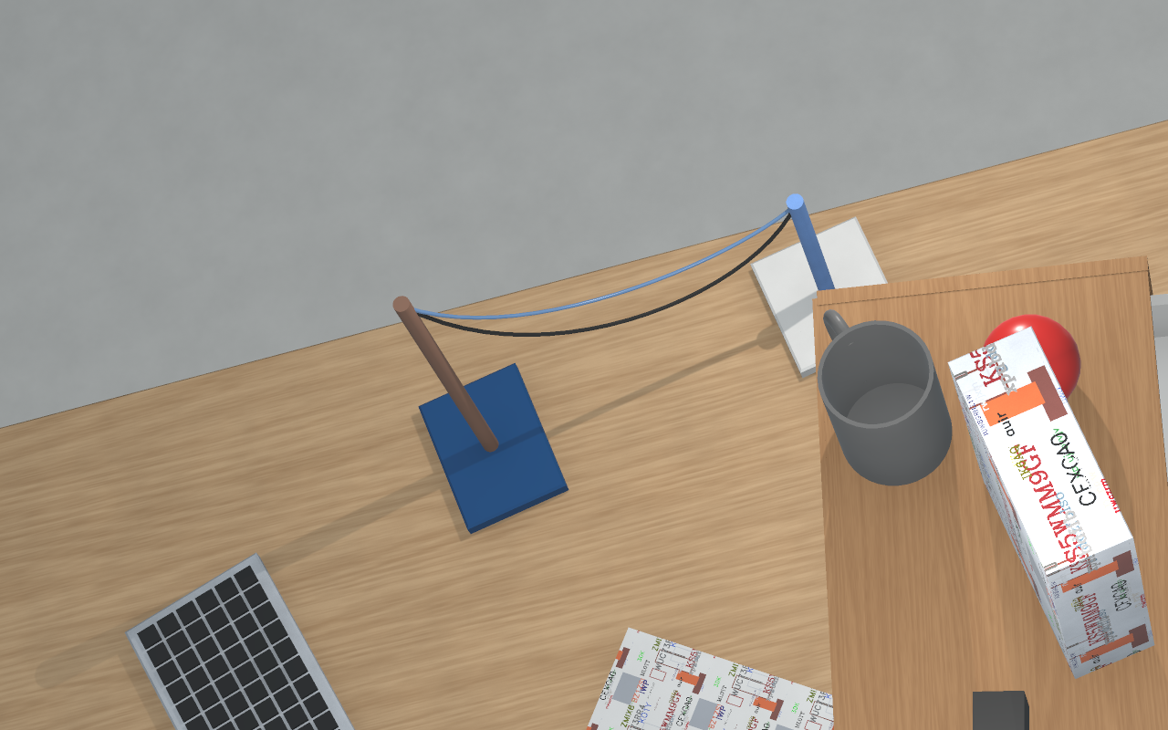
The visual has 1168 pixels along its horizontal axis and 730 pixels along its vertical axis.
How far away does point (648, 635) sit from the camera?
283.8cm

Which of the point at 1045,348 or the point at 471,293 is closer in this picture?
the point at 1045,348

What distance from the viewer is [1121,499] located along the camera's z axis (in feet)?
7.711

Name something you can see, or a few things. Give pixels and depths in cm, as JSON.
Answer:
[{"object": "box", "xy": [1054, 502], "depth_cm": 213.7}]

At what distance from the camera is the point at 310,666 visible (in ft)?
9.475

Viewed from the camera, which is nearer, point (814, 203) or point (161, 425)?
point (161, 425)

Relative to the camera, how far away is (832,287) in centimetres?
290.3

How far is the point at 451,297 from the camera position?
3.701 meters

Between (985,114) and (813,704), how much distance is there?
1046 mm

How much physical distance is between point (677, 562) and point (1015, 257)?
383 millimetres

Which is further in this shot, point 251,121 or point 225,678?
point 251,121

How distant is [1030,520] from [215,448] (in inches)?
41.35

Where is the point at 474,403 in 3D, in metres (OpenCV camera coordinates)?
(-0.090, 0.032, 2.853)

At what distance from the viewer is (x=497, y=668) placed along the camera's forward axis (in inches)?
112.88

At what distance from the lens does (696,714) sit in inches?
110.35

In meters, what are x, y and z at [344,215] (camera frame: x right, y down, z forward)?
(-0.260, -0.162, 3.768)

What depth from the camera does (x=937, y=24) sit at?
370.5 cm

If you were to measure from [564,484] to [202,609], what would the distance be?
1.063 feet
